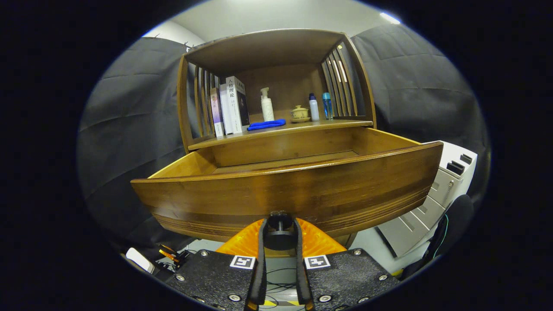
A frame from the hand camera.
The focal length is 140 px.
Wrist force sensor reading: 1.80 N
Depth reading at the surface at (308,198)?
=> 14.3 cm
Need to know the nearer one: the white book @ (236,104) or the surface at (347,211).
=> the surface at (347,211)
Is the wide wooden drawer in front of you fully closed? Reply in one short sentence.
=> No, the drawer is pulled open.
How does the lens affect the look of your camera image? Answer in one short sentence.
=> The wide fisheye lens bends straight edges into curves and leaves the corners black.
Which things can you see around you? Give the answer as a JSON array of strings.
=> ["wooden cabinet", "drawer", "books", "pump bottle", "small bottles", "small gold-coloured pot", "flat blue object", "dark curtains", "gripper fingers", "square black-and-white markers"]
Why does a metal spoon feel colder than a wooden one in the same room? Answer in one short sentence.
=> Metal conducts heat away from your hand faster than wood does.
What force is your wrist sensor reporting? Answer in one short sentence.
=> My wrist sensor is reporting 1.80 N.
